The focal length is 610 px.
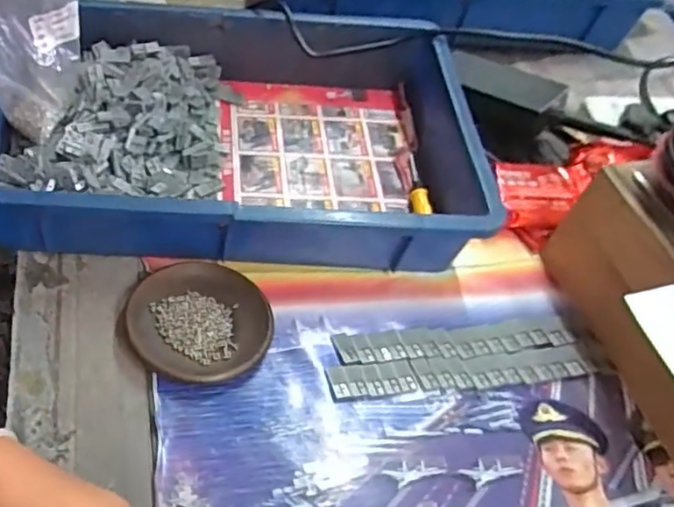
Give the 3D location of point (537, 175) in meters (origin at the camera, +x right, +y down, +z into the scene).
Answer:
(0.179, -0.066, 0.657)

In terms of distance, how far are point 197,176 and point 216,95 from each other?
0.411ft

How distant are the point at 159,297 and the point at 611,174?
0.36 meters

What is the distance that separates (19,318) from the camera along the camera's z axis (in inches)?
17.48

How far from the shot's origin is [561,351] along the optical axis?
546mm

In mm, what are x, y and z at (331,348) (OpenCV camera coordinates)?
(-7, 78, 501)

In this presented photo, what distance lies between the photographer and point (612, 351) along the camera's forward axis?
21.37 inches

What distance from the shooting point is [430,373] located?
50.2cm

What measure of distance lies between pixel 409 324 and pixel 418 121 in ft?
0.93

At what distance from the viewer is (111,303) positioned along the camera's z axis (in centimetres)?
47.4

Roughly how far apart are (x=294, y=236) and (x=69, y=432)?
0.24 m

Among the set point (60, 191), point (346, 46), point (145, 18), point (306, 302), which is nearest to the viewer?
point (60, 191)

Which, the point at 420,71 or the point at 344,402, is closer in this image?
the point at 344,402

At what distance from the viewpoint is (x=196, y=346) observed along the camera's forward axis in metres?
0.46

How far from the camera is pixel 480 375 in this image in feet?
1.69

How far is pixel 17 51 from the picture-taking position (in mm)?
506

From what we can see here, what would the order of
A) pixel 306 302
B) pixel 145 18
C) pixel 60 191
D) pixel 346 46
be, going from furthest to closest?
pixel 346 46
pixel 145 18
pixel 306 302
pixel 60 191

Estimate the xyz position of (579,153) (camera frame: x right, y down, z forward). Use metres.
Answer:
(0.229, -0.092, 0.705)

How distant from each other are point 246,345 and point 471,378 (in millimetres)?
179

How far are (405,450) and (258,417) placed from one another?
11.0 centimetres

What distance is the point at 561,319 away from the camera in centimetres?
57.0

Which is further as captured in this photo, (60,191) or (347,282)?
(347,282)

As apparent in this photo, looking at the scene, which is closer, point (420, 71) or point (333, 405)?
point (333, 405)
